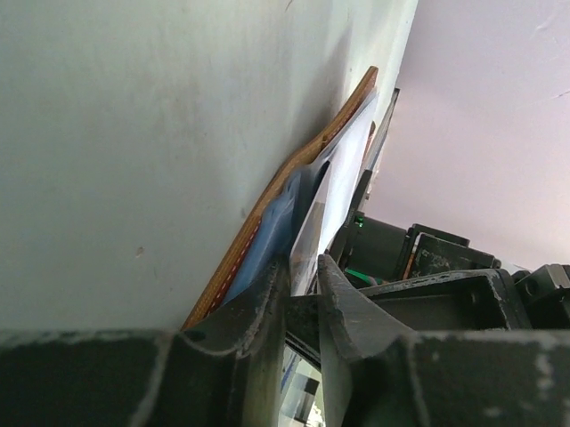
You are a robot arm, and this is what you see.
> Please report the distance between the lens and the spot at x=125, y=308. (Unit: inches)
2.7
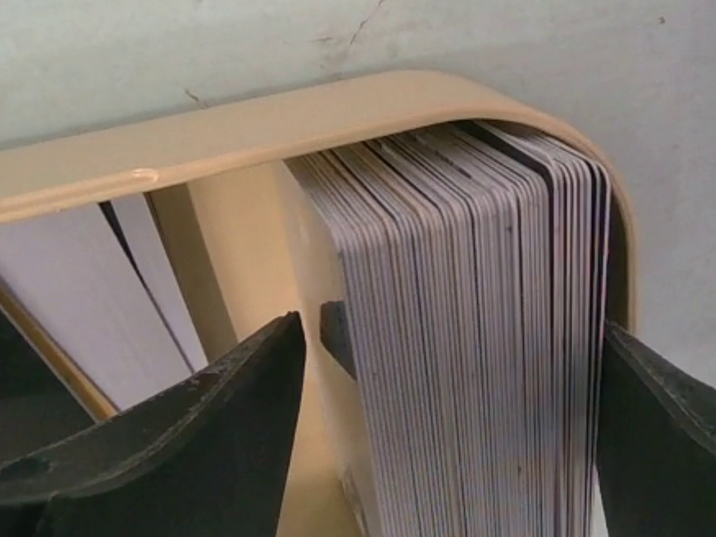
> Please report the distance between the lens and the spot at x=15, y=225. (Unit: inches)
5.3
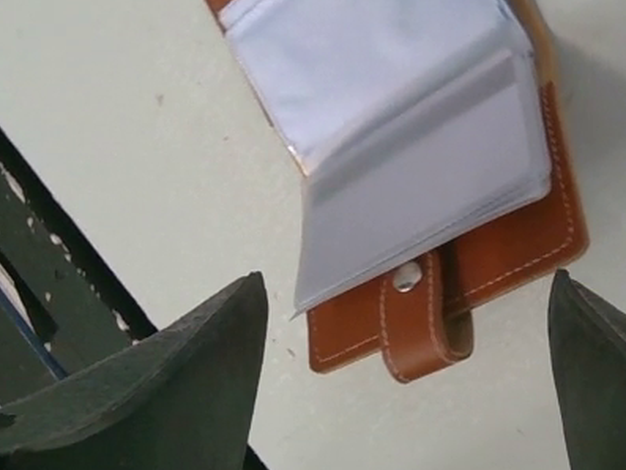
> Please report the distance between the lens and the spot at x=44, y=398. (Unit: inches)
3.5
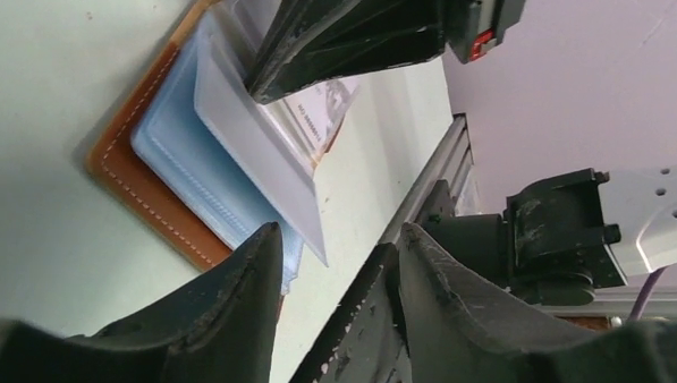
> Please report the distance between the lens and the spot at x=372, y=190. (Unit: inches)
13.2
